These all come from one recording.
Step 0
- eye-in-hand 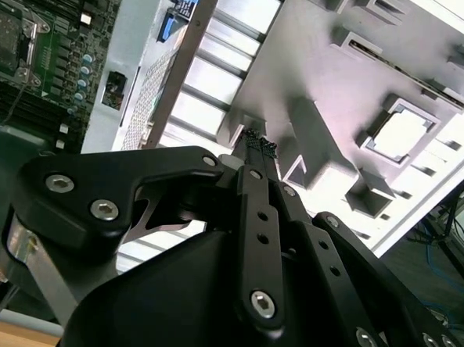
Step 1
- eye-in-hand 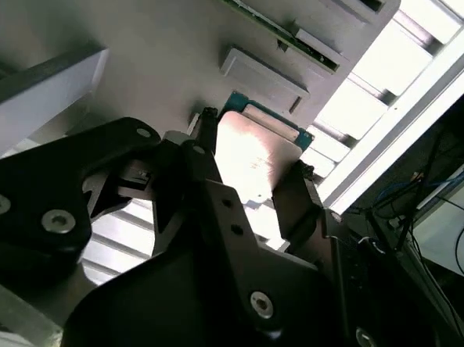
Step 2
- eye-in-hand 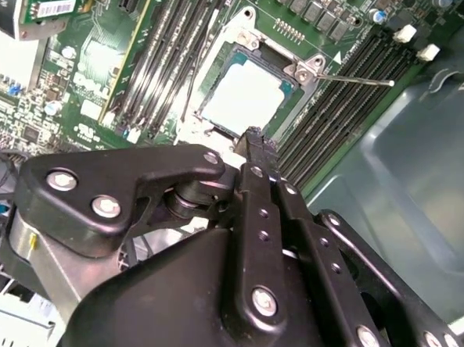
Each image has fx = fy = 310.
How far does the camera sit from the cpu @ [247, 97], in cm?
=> 21.4 centimeters
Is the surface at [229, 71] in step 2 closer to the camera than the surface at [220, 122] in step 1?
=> no
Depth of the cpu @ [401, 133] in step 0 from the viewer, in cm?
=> 32.6 centimeters
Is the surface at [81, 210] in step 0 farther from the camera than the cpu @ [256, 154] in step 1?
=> no
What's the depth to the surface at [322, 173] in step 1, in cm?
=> 25.1 centimeters
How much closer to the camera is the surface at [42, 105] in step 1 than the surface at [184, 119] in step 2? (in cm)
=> 8.7 centimeters
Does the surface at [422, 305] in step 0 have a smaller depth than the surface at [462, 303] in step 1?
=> yes
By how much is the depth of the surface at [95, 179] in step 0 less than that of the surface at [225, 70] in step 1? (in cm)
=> 10.8 centimeters
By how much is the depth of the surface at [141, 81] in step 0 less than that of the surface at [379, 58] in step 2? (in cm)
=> 3.0 centimeters
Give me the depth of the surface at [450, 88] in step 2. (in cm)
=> 18.6 centimeters
